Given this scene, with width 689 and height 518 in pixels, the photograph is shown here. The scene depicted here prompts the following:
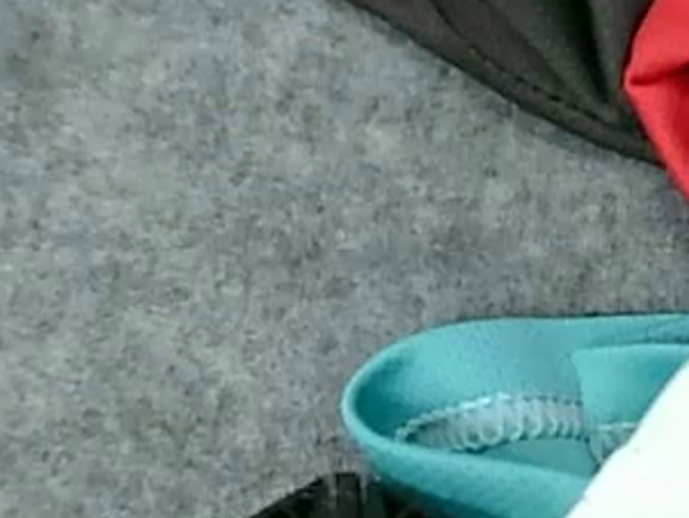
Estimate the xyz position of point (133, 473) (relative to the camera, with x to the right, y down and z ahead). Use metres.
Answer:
(-0.029, 0.029, 0.142)

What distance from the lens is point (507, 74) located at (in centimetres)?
13.9

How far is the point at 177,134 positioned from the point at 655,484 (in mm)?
81

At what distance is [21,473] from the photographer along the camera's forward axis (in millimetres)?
145

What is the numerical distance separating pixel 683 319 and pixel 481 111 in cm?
3.9

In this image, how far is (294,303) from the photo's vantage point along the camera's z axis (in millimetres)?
143

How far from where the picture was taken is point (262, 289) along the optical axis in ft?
0.473

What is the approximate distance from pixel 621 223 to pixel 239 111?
0.055 m

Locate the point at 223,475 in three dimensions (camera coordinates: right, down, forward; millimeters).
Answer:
(-16, 29, 140)

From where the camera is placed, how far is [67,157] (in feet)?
0.499

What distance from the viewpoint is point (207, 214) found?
0.147 meters

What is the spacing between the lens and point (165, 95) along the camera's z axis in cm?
15.2

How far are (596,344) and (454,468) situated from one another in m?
0.025

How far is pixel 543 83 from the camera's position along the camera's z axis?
0.137 meters
